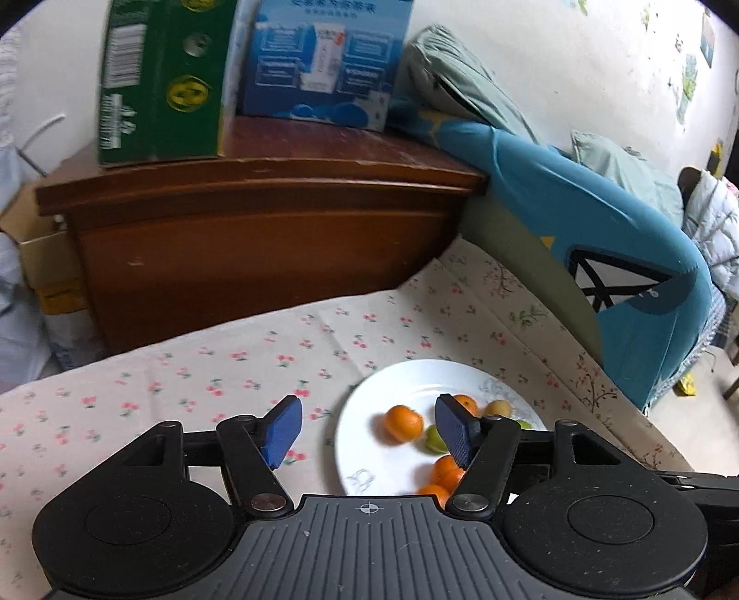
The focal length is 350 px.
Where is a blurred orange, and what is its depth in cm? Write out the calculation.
Pixel: (403, 423)
Edge pixels: (394, 438), (412, 410)
Size in the image = sqrt((412 - 394)**2 + (438 - 410)**2) = 33 px
Real size ~ 2.6 cm
Distance = focal length * real size / size in the image = 350 * 2.6 / 33 = 27.6 cm
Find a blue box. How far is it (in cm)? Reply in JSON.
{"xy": [323, 60], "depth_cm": 40.8}
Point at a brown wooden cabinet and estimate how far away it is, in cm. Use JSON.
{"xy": [258, 240], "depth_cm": 32.8}
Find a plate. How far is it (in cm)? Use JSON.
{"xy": [369, 393], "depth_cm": 29.4}
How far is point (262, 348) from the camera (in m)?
0.32
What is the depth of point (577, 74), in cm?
72.9
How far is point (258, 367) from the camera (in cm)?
30.2
